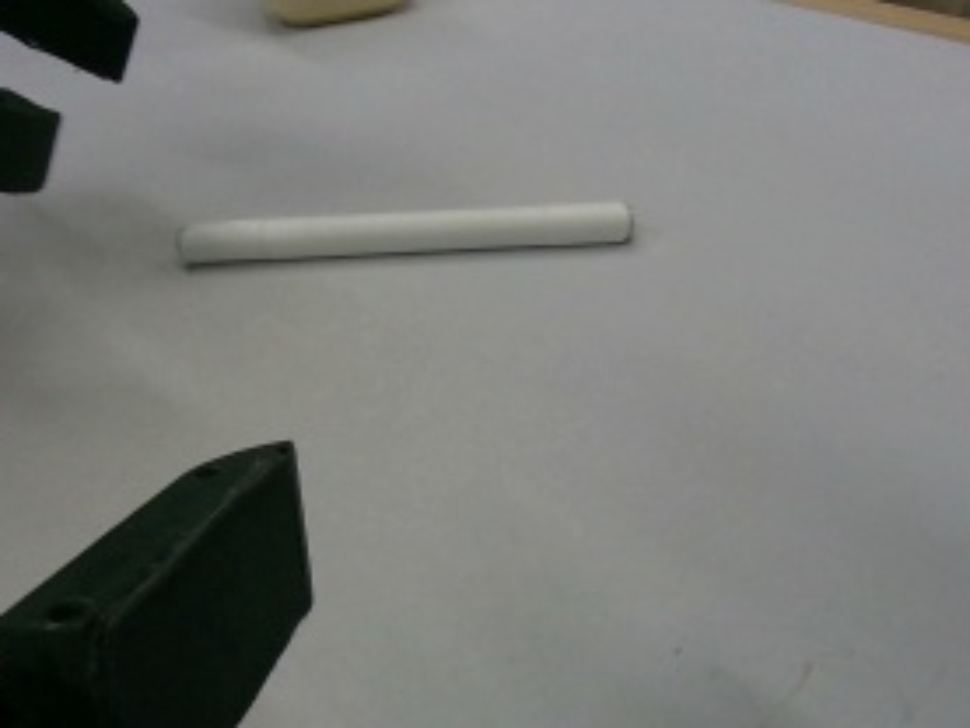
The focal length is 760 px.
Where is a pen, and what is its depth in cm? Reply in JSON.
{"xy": [407, 229], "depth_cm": 24.4}
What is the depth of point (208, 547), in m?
0.069
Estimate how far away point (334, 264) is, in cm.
24.5
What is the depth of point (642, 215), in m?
0.255
